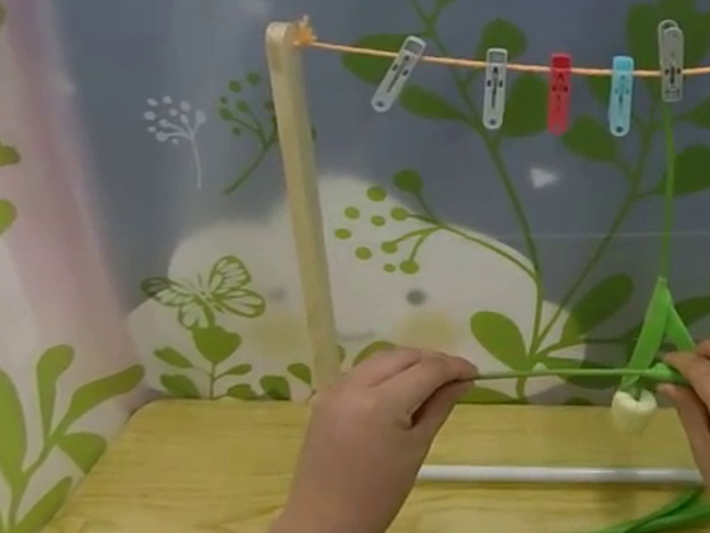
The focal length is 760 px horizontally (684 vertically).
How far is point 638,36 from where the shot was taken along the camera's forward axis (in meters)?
0.505

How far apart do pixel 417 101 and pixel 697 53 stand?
220mm

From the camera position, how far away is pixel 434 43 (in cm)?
55.7

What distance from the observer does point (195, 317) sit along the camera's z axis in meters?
0.805

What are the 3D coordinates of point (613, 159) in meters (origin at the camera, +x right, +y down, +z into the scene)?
(0.202, -0.093, 0.579)

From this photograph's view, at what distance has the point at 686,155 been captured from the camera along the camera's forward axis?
0.562m

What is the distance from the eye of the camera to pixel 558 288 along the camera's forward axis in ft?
2.231

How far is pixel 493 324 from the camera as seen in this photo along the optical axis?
0.725 meters

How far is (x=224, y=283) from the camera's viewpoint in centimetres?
76.1

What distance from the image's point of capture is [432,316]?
0.750m

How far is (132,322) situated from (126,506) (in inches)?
7.21

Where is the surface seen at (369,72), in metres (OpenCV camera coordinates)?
(0.010, -0.165, 0.589)

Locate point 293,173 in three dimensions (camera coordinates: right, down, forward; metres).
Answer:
(-0.040, -0.069, 0.536)

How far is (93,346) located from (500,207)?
0.417m

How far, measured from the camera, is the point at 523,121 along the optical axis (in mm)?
587
